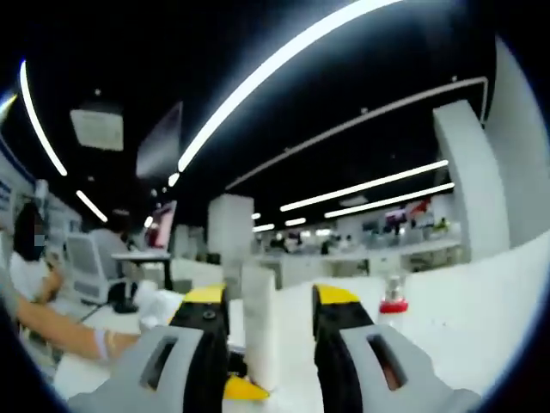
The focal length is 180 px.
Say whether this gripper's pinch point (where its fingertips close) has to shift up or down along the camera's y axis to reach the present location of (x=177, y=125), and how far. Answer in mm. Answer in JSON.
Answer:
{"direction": "up", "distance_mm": 420}

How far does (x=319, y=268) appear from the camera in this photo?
2.587 metres

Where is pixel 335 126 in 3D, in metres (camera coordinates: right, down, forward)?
(0.983, -1.246, 2.530)

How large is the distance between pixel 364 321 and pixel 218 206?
4812 mm

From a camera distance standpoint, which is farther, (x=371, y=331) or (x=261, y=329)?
(x=261, y=329)

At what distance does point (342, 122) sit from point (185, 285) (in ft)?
9.943

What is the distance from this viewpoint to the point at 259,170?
3.858m

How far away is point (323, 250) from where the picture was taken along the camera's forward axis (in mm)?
3595

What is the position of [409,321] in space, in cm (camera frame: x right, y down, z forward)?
(31.6, 26.5, 26.7)

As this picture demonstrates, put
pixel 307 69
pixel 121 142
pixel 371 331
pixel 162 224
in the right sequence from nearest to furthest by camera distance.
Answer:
pixel 371 331 < pixel 162 224 < pixel 307 69 < pixel 121 142

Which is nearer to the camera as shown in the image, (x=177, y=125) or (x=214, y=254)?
(x=177, y=125)

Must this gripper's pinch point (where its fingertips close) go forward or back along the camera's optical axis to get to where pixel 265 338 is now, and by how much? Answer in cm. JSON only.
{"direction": "forward", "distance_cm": 3.1}

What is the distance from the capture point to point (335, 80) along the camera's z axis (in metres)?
1.843

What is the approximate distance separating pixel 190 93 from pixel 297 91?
4.897 feet

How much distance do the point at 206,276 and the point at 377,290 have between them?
6.110 ft

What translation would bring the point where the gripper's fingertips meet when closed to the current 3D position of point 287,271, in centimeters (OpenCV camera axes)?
(24.2, 103.2, 278.4)

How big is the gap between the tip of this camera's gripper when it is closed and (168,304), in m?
0.143

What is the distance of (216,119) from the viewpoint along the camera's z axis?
213.2cm

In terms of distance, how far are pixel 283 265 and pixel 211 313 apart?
3.103 m

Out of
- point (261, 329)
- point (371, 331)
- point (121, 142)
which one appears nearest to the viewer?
point (371, 331)

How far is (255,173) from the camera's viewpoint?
13.238 feet

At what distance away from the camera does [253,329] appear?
0.544 feet

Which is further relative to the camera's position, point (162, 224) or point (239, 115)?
point (239, 115)

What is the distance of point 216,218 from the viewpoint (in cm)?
459.7

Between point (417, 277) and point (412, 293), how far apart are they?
255mm

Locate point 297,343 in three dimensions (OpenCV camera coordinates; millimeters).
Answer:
(53, 286, 299)

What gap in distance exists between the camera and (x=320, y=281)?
0.980 metres
